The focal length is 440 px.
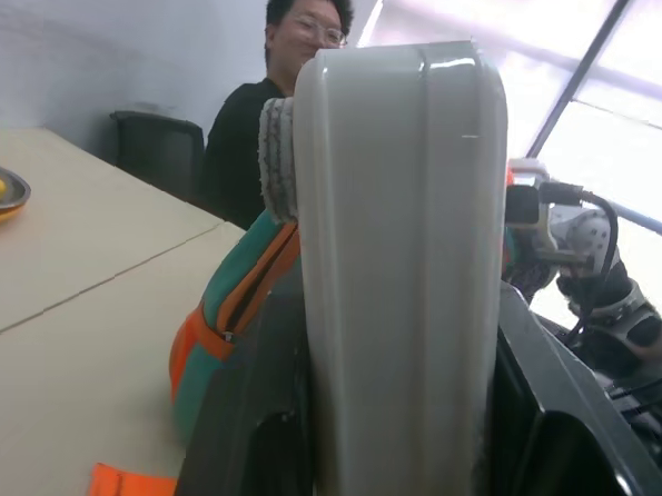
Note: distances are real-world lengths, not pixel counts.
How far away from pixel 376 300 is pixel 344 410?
0.053ft

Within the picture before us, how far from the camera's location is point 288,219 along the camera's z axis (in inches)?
2.76

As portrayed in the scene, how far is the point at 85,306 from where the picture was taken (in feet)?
1.368

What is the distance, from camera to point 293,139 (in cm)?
6.5

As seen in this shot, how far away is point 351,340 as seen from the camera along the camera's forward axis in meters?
0.059

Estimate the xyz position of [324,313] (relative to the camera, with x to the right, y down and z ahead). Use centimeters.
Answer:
(-0.1, 0.9, 6.0)

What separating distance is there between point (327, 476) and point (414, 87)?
56 mm

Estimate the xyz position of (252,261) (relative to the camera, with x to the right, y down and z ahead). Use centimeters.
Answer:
(-4.9, 0.9, 27.1)

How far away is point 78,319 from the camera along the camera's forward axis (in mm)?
398

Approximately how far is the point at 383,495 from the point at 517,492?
0.018 metres

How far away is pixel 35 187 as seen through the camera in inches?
22.22

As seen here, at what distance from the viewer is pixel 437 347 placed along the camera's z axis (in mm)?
59

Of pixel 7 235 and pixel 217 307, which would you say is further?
pixel 7 235

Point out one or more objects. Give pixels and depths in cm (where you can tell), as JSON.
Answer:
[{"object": "box", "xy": [401, 256], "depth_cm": 5.8}, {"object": "backpack", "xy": [235, 313], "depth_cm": 27.8}, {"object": "person", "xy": [289, 67]}]

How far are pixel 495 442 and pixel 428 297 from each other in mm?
23

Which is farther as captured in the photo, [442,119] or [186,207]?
[186,207]

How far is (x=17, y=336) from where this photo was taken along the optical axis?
349 mm

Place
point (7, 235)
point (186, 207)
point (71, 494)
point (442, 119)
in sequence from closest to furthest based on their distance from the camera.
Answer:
1. point (442, 119)
2. point (71, 494)
3. point (7, 235)
4. point (186, 207)
